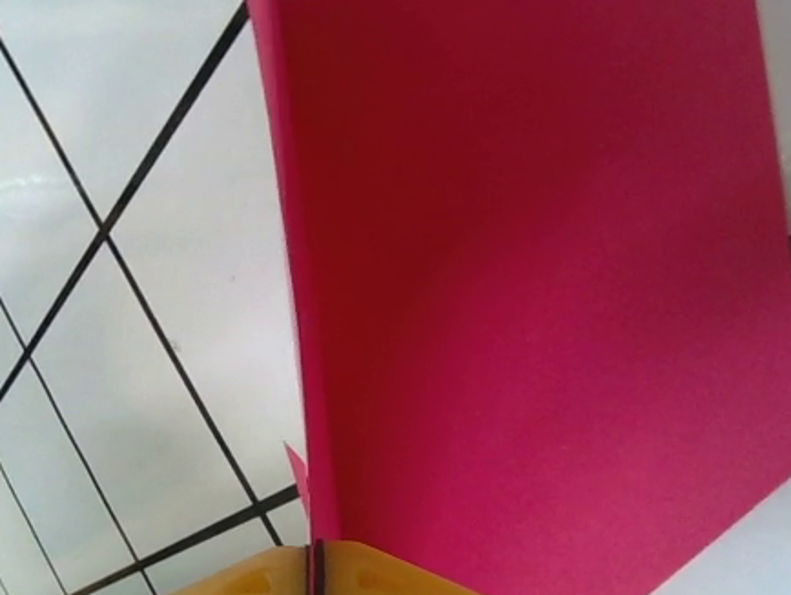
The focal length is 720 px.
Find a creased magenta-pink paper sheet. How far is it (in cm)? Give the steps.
Location: (553, 375)
Edges: (293, 285), (787, 225)
Span in the image = √((787 - 293)² + (285 - 225)²) = 498 px
Actual span ≈ 9.2 cm
Depth = focal length · actual span / span in the image = 720 · 9.2 / 498 = 13.3 cm
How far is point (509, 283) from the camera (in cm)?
13.0
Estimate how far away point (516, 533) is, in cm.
14.2
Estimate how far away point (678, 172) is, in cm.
10.7
